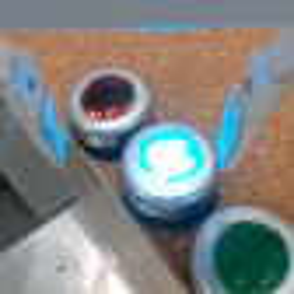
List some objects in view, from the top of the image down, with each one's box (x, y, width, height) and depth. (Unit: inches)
- silver button with red top: [66, 70, 84, 77]; 10.8 in
- silver button with blue light: [119, 122, 101, 98]; 9.4 in
- silver button with green top: [192, 206, 102, 88]; 8.3 in

